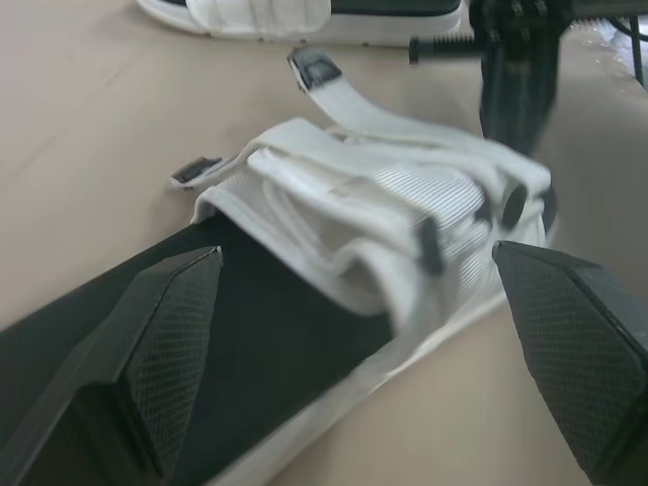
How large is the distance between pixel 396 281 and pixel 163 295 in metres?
0.06

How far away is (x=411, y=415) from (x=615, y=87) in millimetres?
324

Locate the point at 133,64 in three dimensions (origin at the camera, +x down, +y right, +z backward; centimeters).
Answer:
(-12.3, -13.4, -27.4)

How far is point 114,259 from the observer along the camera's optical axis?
164 mm

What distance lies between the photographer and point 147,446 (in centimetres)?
6.2

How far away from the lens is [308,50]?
0.18 metres

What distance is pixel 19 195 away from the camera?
0.604 feet

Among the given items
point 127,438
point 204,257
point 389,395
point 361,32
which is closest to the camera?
point 127,438

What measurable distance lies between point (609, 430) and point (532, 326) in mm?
25

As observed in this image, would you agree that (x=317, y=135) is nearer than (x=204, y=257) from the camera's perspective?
No

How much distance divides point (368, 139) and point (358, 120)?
0.058ft

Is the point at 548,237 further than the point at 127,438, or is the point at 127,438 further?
the point at 548,237

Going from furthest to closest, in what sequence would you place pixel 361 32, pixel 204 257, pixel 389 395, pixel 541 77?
pixel 361 32 → pixel 541 77 → pixel 389 395 → pixel 204 257

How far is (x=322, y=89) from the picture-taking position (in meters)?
0.17

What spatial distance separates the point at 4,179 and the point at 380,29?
267mm

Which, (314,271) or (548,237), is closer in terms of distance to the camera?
(314,271)

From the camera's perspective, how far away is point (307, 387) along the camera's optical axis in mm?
128

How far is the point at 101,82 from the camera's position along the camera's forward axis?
0.837 ft

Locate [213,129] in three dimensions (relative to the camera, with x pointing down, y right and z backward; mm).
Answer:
(-65, -65, -228)

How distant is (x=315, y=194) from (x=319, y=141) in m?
0.03

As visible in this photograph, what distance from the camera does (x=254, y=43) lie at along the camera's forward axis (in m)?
0.31

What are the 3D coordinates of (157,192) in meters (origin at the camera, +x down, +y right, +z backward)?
(-0.024, -0.081, -0.192)

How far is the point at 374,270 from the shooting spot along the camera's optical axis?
4.42 inches
